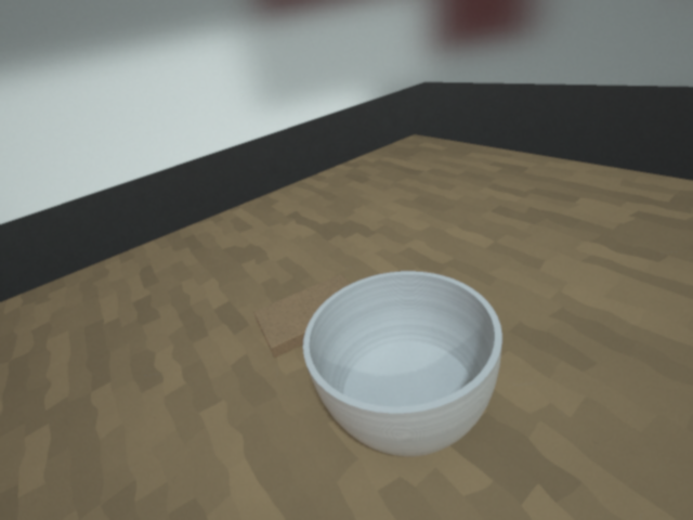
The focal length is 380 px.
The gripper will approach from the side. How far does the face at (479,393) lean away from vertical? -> ~1 degree
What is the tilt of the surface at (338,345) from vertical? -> ~13 degrees
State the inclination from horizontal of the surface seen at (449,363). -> ~1 degree
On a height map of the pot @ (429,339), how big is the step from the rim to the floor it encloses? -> ~2.0 in
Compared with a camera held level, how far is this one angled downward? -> ~32 degrees
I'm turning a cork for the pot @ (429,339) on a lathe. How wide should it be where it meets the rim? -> ~3.8 in
